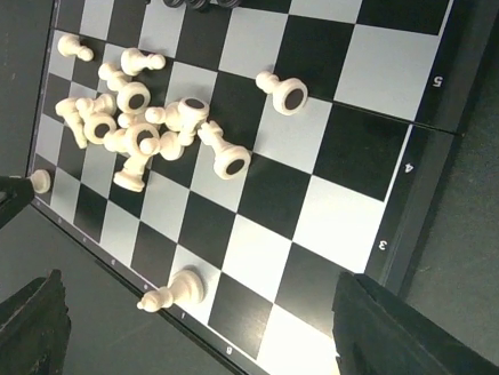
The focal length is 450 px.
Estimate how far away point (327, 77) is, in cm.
18.7
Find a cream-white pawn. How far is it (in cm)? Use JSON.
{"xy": [289, 93], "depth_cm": 18.6}
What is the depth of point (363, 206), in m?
0.177
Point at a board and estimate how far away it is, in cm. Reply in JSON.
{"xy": [365, 10], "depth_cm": 17.6}
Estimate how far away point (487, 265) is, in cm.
16.2
